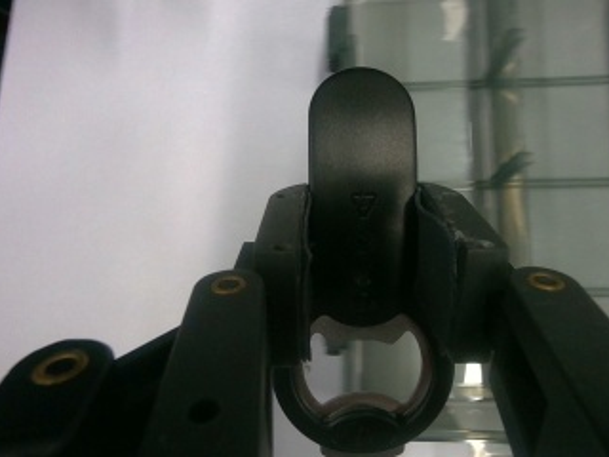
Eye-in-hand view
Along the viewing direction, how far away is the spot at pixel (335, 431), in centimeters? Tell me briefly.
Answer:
Estimated at 9.3 centimeters.
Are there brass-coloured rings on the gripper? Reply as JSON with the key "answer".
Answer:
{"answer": "yes"}
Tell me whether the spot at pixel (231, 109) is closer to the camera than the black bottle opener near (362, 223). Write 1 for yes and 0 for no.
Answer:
0
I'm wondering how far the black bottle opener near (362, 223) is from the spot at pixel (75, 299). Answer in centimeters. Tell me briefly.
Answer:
My estimate is 17.6 centimeters.
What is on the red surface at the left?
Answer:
The surface there is white, not red, and it looks empty.
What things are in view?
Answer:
A black bottle opener held in a gripper, a plain white surface, and a greenish-grey area with dark lines across it.
